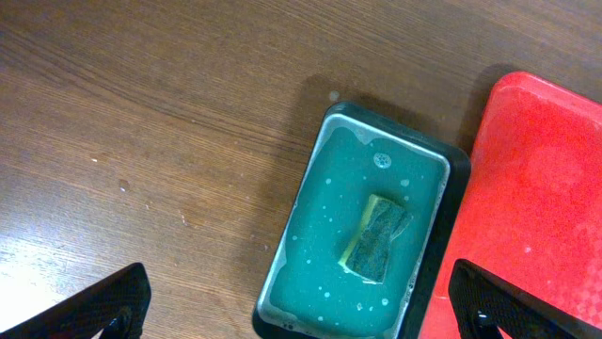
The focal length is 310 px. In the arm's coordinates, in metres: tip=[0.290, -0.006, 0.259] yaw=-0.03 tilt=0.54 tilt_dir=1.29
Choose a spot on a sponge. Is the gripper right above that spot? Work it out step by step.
Sponge: at (386, 217)
Where the gripper would land: (268, 213)
Offset right in the image ≈ 0.139 m
Offset up in the image ≈ -0.004 m
Image right, in the arm's axes = (cos(yaw), sin(yaw)) = (cos(-0.03), sin(-0.03)) = (1.000, -0.030)
Image up, in the arm's axes = (-sin(yaw), cos(yaw)) = (0.030, 1.000)
Move = offset right · image right + offset up · image up = 0.139 · (1.000, -0.030) + (-0.004) · (0.030, 1.000) = (0.139, -0.008) m
Target = tip + move = (0.290, -0.006) + (0.139, -0.008) = (0.429, -0.014) m
Length of the move = √(0.139² + (-0.008)²) = 0.139 m
Lined up (within 0.02 m)? 0.139 ≥ 0.02, so no
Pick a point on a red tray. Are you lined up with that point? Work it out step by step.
Red tray: at (528, 234)
Where the gripper would land: (268, 213)
Offset right in the image ≈ 0.349 m
Offset up in the image ≈ -0.030 m
Image right, in the arm's axes = (cos(yaw), sin(yaw)) = (cos(-0.03), sin(-0.03)) = (1.000, -0.030)
Image up, in the arm's axes = (-sin(yaw), cos(yaw)) = (0.030, 1.000)
Move = offset right · image right + offset up · image up = 0.349 · (1.000, -0.030) + (-0.030) · (0.030, 1.000) = (0.348, -0.040) m
Target = tip + move = (0.290, -0.006) + (0.348, -0.040) = (0.638, -0.046) m
Length of the move = √(0.348² + (-0.040)²) = 0.350 m
Lined up (within 0.02 m)? 0.350 ≥ 0.02, so no
